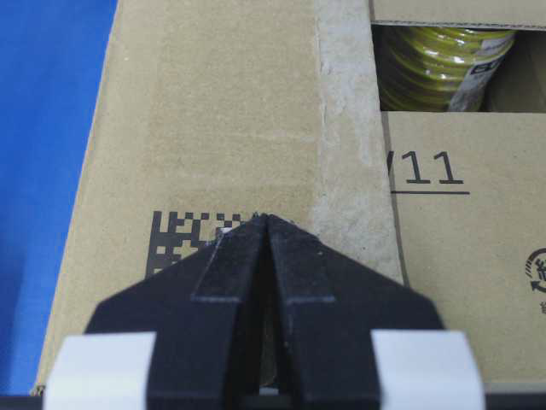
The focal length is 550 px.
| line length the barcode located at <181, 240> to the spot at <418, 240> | 7.2 centimeters |
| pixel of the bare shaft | No bare shaft in view |
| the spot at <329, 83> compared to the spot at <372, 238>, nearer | The spot at <372, 238> |
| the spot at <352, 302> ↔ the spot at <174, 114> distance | 11.5 centimeters |
